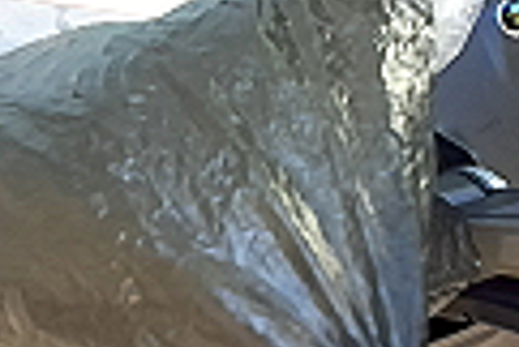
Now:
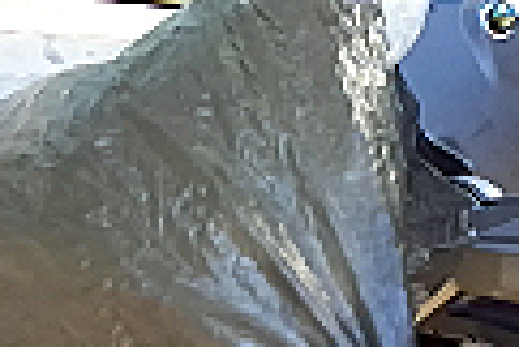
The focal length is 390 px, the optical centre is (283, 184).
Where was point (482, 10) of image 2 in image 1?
[499, 6]
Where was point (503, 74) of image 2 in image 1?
[515, 73]
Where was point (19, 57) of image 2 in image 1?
[30, 26]
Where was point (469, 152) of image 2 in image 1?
[475, 144]
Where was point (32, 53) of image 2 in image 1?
[44, 22]
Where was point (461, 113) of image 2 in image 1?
[470, 107]
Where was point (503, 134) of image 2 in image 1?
[511, 132]
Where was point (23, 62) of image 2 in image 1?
[34, 30]
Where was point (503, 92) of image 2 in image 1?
[514, 89]
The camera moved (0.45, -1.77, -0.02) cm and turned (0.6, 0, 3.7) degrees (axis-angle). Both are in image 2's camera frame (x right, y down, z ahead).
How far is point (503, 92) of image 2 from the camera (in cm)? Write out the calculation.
In image 1: (514, 89)
Lens distortion: small
Corrected for the turn = (514, 89) rotated by (-0.6, 0, -3.7) degrees = (507, 79)
Parallax in y = 79 - 92 = -13 px
Pixels from centre = 79 - 184 = -105 px
Depth = (focal length × move down - pixels from centre × move ahead) / parallax = (390 × (-1.77) - (-105) × (-0.02)) / (-13) = (-690.3 - 2.1) / (-13) = -692.4 / (-13) = 53.3 cm
